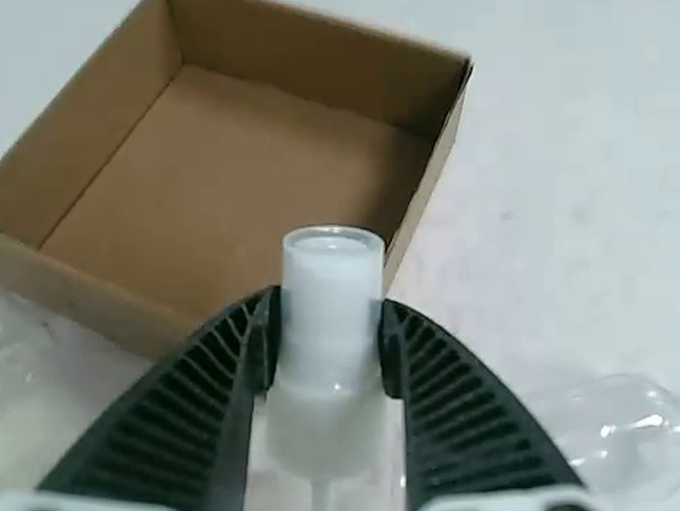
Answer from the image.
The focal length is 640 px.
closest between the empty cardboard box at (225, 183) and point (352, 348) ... point (352, 348)
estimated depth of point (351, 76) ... 13 inches
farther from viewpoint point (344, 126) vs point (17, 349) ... point (344, 126)
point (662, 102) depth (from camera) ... 14 inches
